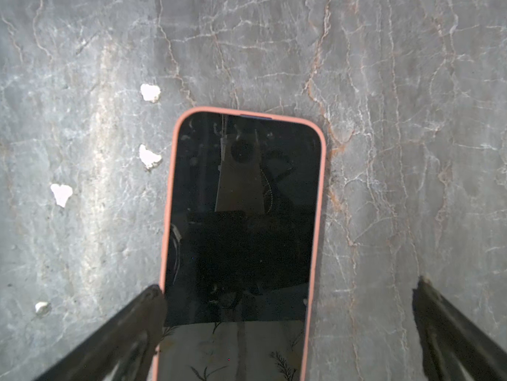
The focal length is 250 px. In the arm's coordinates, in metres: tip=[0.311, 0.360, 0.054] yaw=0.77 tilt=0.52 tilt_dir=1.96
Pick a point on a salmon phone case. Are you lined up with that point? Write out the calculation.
Salmon phone case: pixel (239, 113)
Going straight down, the gripper lands at: (270, 264)
Gap right in the image ≈ -0.016 m
Gap up in the image ≈ 0.070 m
Image right, in the arm's axes = (cos(yaw), sin(yaw)) = (cos(0.77), sin(0.77)) = (0.718, 0.696)
Image up, in the arm's axes = (-sin(yaw), cos(yaw)) = (-0.696, 0.718)
Move = gap right · image right + gap up · image up = -0.016 · (0.718, 0.696) + 0.070 · (-0.696, 0.718) = (-0.060, 0.039) m
Target = tip + move = (0.311, 0.360) + (-0.060, 0.039) = (0.251, 0.399) m
Distance to move = √((-0.060)² + 0.039²) = 0.072 m
Lined up (within 0.02 m)? 0.072 ≥ 0.02, so no
